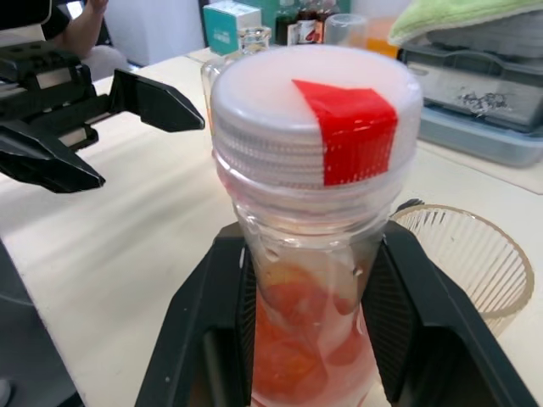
Q1. Does the gap between the lens and point (307, 299) exceed 3cm? (yes/no)
A1. yes

Q2. How far is point (315, 301) from where the picture was taken? Measure in cm.
A2. 7.4cm

Q3. Tell me which of point (260, 220) and point (464, 270) sits nearer to the lens.
A3. point (260, 220)

Q4. Between point (456, 236) and point (315, 301), how far is it? Measure in cm.
A4. 14.5cm

Q5. Which is the closer of the two, point (456, 236) or point (394, 236)?
A5. point (394, 236)

Q6. Would you say point (134, 226) lies more than 20cm from where the camera is? (yes/no)
A6. yes

Q7. Now find how far point (307, 299) is from point (134, 226). Measure in cm.
A7. 26.9cm

